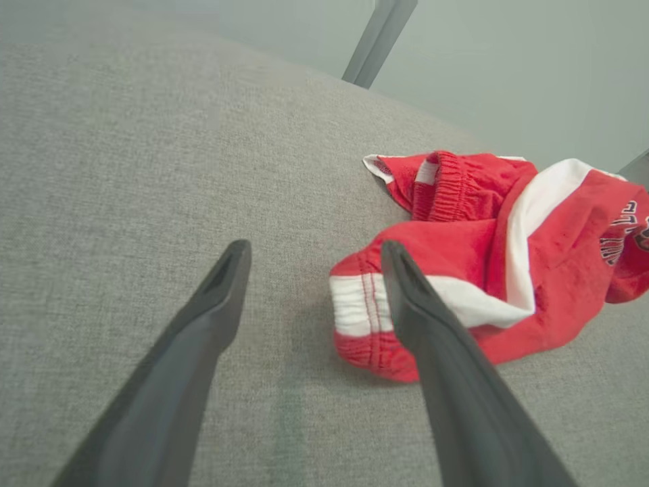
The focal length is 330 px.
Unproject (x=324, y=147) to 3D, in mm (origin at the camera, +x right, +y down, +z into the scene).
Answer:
(0, -74, 251)

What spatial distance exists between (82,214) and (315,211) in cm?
12.3

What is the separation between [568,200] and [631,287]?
8.7 centimetres

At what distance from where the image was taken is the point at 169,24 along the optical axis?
28.8 centimetres

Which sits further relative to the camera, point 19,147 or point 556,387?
point 556,387

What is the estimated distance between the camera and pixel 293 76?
317mm

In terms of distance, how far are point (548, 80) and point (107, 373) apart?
3.216 ft

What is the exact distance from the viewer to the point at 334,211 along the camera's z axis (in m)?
0.21

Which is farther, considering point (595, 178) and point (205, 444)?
point (595, 178)

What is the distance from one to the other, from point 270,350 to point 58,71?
0.704 ft

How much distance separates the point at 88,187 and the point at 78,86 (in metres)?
0.08

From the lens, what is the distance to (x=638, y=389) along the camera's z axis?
0.25 meters

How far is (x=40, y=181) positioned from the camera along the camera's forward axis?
14.4cm

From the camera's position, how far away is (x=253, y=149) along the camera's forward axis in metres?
0.22

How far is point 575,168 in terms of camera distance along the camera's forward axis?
226 millimetres

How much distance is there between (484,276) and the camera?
17.9 centimetres

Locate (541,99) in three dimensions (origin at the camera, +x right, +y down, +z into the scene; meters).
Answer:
(0.527, -0.349, 0.804)

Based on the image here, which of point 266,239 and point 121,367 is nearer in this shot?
point 121,367

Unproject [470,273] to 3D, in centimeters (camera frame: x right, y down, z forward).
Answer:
(7.5, 1.5, 17.4)

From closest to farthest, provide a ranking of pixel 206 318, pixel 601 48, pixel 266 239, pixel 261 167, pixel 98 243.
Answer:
pixel 206 318
pixel 98 243
pixel 266 239
pixel 261 167
pixel 601 48

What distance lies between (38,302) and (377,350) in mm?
133

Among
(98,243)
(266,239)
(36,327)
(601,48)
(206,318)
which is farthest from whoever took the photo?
(601,48)

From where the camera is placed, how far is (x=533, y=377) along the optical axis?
20.8 centimetres
